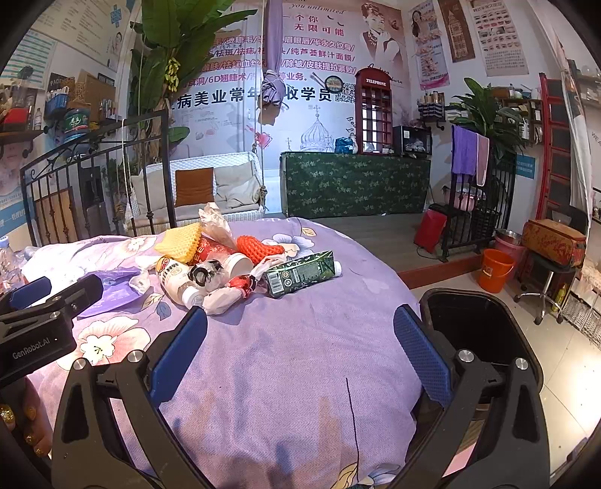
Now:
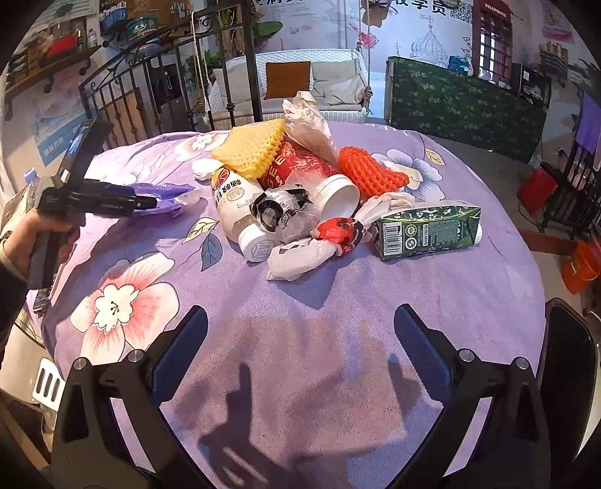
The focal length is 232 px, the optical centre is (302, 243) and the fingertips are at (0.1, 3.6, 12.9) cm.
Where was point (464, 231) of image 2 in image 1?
[323, 267]
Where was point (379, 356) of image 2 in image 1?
[277, 335]
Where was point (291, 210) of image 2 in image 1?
[212, 271]
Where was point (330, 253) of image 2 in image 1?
[238, 294]
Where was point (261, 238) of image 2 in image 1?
[196, 293]
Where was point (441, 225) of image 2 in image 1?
[305, 267]
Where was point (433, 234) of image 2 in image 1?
[301, 274]
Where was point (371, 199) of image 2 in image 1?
[259, 263]
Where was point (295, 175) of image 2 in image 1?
[211, 256]
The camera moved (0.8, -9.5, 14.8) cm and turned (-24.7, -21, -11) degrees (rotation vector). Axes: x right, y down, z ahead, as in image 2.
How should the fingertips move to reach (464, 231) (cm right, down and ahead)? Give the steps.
Same point in image 1: (323, 267)
Lens distortion: noticeable, but triangulation still works here
Corrected for the turn = (323, 267) rotated by (24.7, 21, 11) degrees = (425, 174)
Shift in y = 174 - 231 = -57 px
Pixels from centre = 174 - 243 = -69 px
Depth = (focal length * move down - pixels from centre * move ahead) / shift = (232 * (-9.5) - (-69) * 14.8) / (-57) = (-2204 - (-1021.2)) / (-57) = -1182.8 / (-57) = 20.8 cm
Right of the camera ≈ 17.7 cm
Down from the camera ≈ -1.3 cm
From the fingertips = (right, down, depth) - fingertips = (17.7, -1.3, 20.8) - (0.1, 3.6, 12.9) = (17.6, -4.9, 7.9) cm
Between the fingers? no
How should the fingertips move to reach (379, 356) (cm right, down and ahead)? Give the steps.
Same point in image 1: (277, 335)
Lens distortion: noticeable, but triangulation still works here
Corrected for the turn = (277, 335) rotated by (24.7, 21, 11) degrees = (356, 233)
Shift in y = 233 - 356 = -123 px
Pixels from centre = 233 - 243 = -10 px
Depth = (focal length * move down - pixels from centre * move ahead) / shift = (232 * (-9.5) - (-10) * 14.8) / (-123) = (-2204 - (-148)) / (-123) = -2056 / (-123) = 16.7 cm
Right of the camera ≈ 6.3 cm
Down from the camera ≈ 9.2 cm
From the fingertips = (right, down, depth) - fingertips = (6.3, 9.2, 16.7) - (0.1, 3.6, 12.9) = (6.2, 5.6, 3.8) cm
Between the fingers? no
